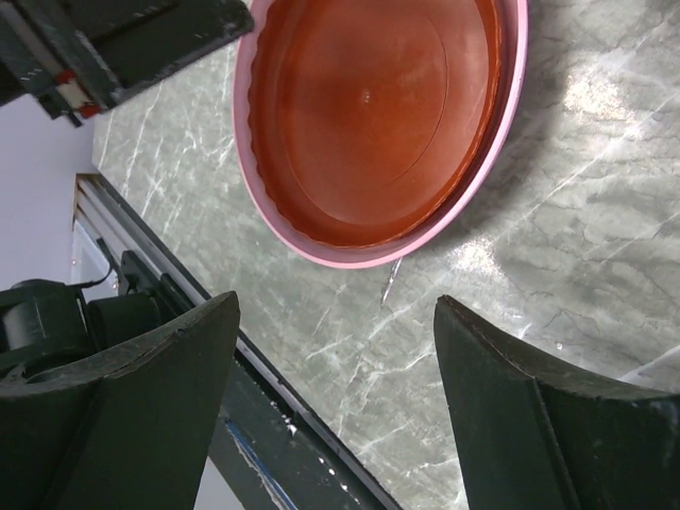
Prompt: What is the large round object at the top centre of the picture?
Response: A reddish-brown dish with a pink rim

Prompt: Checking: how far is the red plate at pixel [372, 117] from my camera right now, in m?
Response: 0.240 m.

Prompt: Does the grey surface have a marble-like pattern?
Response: Yes, it has pale marble-like veins.

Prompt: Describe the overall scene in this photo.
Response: A round reddish-brown dish with a pink rim sits on a grey marble-patterned surface. Two dark gripper fingers reach in from the bottom of the picture, and other dark equipment shows along the left side. Beyond the edge of the surface, a pale area is visible at the left.

